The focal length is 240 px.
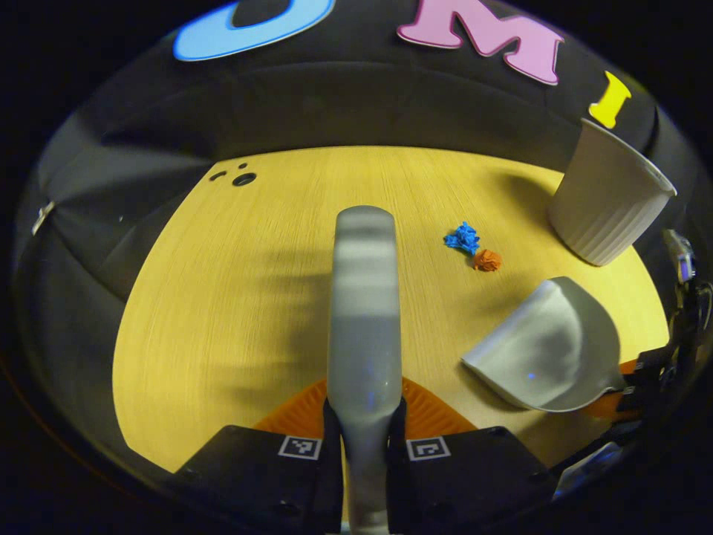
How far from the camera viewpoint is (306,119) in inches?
15.95

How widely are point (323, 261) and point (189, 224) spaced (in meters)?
0.277

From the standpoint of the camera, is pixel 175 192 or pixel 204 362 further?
pixel 175 192

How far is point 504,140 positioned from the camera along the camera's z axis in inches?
16.47

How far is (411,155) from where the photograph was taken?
45.6 cm

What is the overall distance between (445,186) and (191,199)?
1.665 feet

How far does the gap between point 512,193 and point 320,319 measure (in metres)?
0.439

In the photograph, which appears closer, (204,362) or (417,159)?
(204,362)

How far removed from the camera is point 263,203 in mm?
362

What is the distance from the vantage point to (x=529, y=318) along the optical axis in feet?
0.736

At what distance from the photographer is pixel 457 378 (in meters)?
0.192

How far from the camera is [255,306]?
247 millimetres

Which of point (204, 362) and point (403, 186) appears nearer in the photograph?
point (204, 362)

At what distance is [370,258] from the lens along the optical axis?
128 millimetres

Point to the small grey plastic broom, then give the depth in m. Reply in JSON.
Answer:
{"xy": [364, 311], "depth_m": 0.114}

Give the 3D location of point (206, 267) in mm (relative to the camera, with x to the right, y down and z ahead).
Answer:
(-206, 0, 280)

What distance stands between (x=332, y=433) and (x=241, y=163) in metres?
0.599

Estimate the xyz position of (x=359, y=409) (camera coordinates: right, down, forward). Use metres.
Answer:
(0.001, 0.075, 0.093)

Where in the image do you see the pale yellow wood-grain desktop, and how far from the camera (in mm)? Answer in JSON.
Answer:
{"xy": [220, 297], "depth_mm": 253}
